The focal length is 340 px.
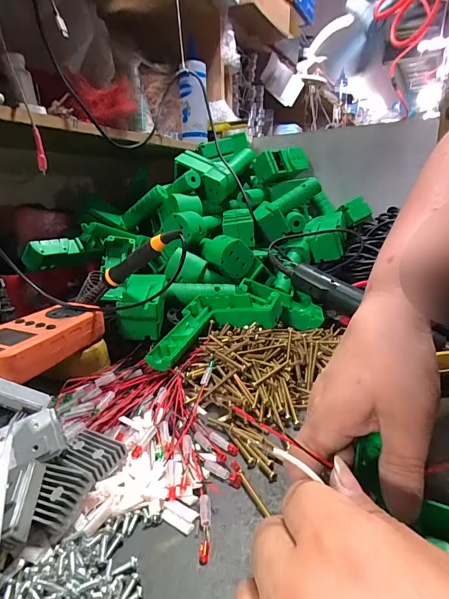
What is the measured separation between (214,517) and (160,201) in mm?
549

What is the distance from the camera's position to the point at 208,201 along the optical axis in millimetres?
660

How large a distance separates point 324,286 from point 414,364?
0.314 metres

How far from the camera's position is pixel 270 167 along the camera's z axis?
688 mm

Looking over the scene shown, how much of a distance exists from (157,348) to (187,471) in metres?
0.142

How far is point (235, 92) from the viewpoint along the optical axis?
3.230ft

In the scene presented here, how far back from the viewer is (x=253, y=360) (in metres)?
0.352

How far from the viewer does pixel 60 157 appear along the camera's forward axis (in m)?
0.825

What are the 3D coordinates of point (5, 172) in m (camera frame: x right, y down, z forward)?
(-0.455, -0.264, 0.710)

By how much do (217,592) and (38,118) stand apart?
1.840ft

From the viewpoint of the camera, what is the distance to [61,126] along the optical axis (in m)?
0.495

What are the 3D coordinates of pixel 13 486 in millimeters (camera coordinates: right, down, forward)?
(-124, 109, 200)

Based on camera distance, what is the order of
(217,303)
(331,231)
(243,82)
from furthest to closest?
(243,82) > (331,231) > (217,303)

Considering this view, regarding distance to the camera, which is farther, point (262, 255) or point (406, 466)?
point (262, 255)

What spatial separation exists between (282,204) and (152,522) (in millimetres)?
596

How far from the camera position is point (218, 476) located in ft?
0.799

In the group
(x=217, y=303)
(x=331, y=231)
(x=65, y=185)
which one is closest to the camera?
(x=217, y=303)

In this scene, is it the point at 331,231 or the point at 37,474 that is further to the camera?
the point at 331,231

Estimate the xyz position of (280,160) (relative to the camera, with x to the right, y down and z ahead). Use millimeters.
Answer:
(119, -298, 735)

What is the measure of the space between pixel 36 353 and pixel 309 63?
147.1cm

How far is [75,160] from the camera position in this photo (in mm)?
841

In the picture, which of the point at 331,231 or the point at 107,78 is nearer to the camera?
the point at 331,231

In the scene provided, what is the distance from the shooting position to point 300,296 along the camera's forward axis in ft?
1.751
